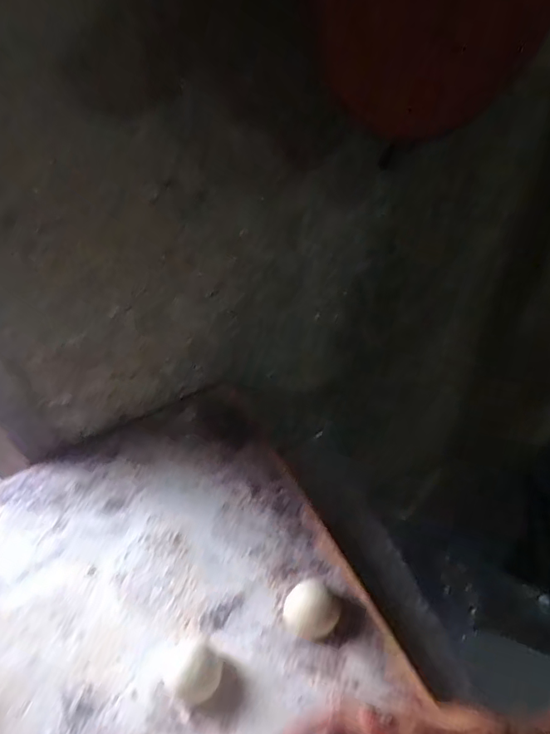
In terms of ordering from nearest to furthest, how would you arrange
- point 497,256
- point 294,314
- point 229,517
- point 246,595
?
point 246,595, point 229,517, point 294,314, point 497,256

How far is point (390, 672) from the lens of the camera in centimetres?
41.3

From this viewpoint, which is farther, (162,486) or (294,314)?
(294,314)

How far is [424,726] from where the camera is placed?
0.850ft

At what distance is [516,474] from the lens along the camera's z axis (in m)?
1.084

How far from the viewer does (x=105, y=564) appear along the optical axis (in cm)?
48.6

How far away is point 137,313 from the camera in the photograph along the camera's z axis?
0.512 meters

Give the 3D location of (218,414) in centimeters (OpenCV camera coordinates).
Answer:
(-6.4, 5.3, 59.6)

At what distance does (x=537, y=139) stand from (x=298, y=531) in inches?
16.95

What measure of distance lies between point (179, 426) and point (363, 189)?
0.310 metres

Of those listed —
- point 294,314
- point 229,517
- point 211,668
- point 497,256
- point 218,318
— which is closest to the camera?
point 211,668

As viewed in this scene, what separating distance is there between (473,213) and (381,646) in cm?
47.5

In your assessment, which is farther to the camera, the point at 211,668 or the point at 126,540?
the point at 126,540

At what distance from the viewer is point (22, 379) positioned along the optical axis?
48.5 cm

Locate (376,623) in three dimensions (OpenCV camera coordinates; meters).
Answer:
(0.083, 0.209, 0.435)

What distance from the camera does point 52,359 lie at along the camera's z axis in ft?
1.606

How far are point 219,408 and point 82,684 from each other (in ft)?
0.938

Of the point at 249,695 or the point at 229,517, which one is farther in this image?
the point at 229,517

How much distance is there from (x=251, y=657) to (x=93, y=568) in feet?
0.538

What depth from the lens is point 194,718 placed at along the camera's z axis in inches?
15.76

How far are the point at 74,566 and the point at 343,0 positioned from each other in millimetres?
484

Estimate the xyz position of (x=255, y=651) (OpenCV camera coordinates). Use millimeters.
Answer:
(-16, 228, 428)

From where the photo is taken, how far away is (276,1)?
342 millimetres
